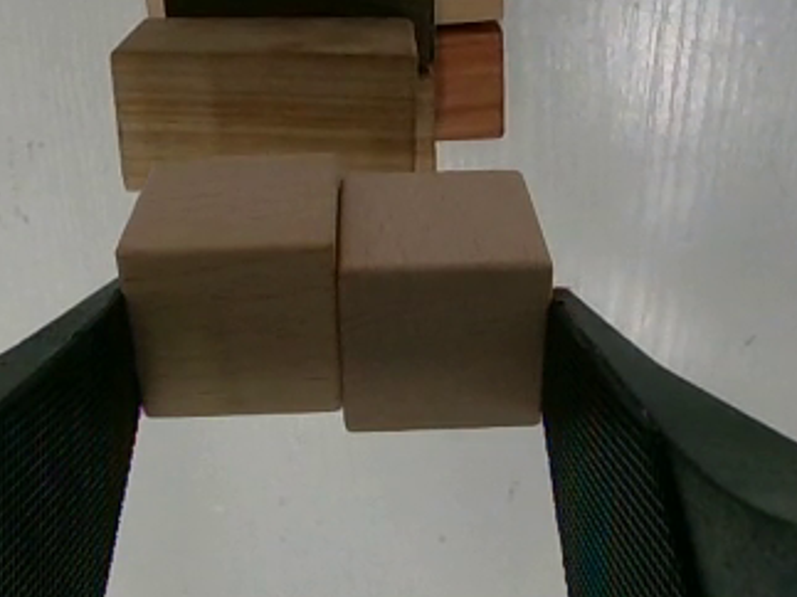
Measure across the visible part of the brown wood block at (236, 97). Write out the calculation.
Actual size ≈ 5.8 cm
Edge pixels: (117, 106), (417, 85)
Apparent size = sqrt((417 - 117)^2 + (106 - 85)^2) = 301 px
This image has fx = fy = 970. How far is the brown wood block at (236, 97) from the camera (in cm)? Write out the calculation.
Distance from the camera = focal length * actual size / apparent size = 970 * 5.8 / 301 = 18.7 cm
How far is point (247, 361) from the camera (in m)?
0.136
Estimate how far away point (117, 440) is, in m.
0.130
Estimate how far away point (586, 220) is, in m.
0.278
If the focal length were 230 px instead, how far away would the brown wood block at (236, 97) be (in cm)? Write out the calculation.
Distance from the camera = focal length * actual size / apparent size = 230 * 5.8 / 301 = 4.4 cm
